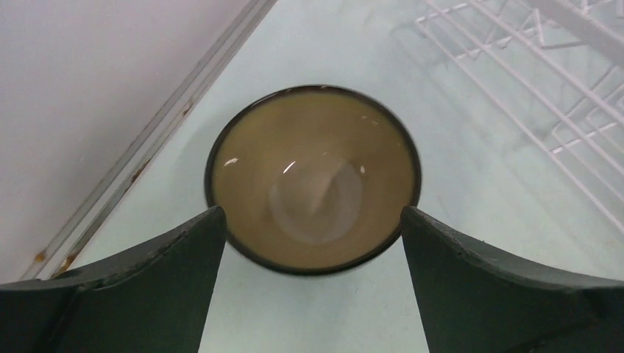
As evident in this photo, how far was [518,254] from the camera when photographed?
21.5 cm

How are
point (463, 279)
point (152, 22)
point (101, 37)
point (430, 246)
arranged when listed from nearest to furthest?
point (463, 279) < point (430, 246) < point (101, 37) < point (152, 22)

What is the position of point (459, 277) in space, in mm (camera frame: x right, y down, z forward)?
(42, 29, 90)

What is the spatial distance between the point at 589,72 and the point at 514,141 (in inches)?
4.61

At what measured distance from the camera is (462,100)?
28.4cm

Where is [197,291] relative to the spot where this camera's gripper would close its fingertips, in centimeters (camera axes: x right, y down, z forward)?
(-4.2, 2.5, -3.1)

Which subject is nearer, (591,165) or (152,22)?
(591,165)

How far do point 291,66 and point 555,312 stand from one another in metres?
0.30

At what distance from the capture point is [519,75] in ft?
0.95

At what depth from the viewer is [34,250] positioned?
276mm

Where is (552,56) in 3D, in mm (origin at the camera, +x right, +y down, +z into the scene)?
(232, -118, 304)

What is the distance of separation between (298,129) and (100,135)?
0.21 m

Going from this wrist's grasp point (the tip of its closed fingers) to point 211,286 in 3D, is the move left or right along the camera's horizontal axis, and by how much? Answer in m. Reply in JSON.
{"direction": "left", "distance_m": 0.042}

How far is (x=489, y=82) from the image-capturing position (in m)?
0.29

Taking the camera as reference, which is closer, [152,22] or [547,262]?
[547,262]

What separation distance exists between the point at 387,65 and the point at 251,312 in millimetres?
254

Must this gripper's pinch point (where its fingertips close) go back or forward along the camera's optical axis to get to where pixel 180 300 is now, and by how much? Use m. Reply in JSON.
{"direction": "back", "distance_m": 0.046}

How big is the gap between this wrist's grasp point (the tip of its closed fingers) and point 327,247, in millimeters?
73

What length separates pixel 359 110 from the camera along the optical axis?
0.21 m

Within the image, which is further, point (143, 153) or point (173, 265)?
point (143, 153)

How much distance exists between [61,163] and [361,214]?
26.3 centimetres

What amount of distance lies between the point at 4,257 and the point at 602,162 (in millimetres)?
487

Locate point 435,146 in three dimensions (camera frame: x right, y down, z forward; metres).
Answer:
(0.101, -0.026, 0.261)

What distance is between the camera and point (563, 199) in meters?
0.23

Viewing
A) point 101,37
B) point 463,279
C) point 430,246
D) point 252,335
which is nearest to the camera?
point 463,279

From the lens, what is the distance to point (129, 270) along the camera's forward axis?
0.255 feet

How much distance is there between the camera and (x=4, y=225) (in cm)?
25.0
